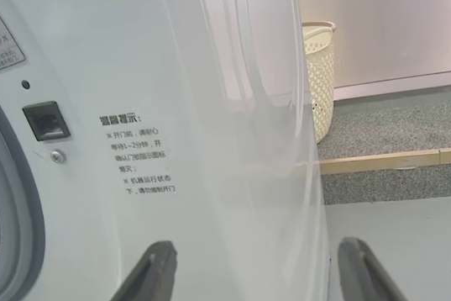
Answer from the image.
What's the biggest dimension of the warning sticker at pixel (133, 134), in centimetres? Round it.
5 cm

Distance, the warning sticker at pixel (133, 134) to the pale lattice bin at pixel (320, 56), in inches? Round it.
29 in

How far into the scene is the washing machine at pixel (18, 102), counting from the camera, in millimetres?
245 mm

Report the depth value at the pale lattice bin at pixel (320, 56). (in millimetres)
889 mm

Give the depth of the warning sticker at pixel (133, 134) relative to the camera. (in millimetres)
218 mm

